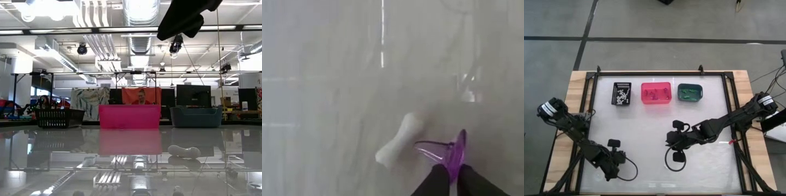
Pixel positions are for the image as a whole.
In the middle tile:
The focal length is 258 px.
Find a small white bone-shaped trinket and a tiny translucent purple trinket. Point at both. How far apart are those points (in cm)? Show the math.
Small white bone-shaped trinket: at (398, 140), depth ≈ 11.2 cm
Tiny translucent purple trinket: at (450, 150), depth ≈ 11.0 cm
Difference in the image plane ≈ 2.3 cm
Depth difference = 11.2 - 11.0 = 0.2 cm
Total distance = sqrt(difference in the image plane^2 + depth difference^2) = sqrt(2.3^2 + 0.2^2) = 2.3 cm
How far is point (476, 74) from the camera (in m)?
0.111
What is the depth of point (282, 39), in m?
0.115
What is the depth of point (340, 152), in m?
0.114
